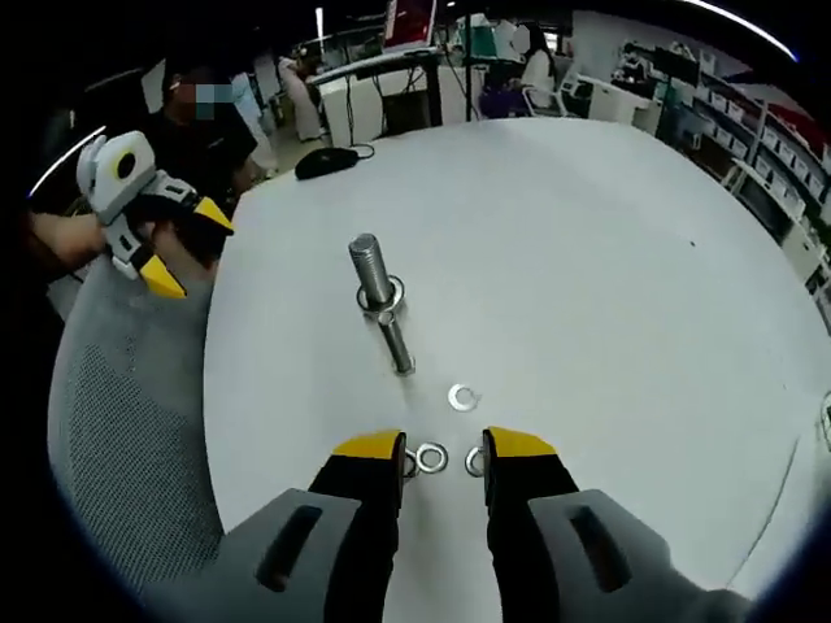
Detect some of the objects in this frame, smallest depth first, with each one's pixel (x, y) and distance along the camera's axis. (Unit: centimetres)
- silver metal bolt: [390, 329], 13.6 cm
- silver metal washer: [471, 469], 14.2 cm
- silver metal bolt: [365, 252], 15.8 cm
- silver metal washer: [461, 397], 16.9 cm
- silver metal washer: [397, 299], 19.7 cm
- black computer mouse: [322, 161], 37.2 cm

